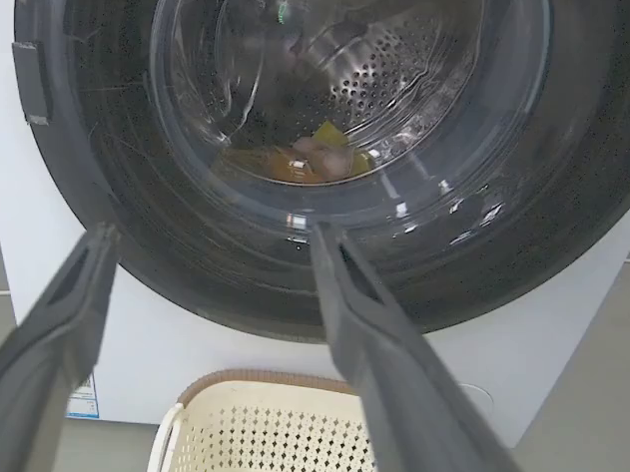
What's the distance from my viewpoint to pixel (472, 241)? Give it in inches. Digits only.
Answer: 17.8
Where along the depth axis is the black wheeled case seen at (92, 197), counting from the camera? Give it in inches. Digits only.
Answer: Black wheeled case not found.
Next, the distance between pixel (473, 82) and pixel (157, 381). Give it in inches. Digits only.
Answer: 18.0
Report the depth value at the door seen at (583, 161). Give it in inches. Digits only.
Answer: 16.4
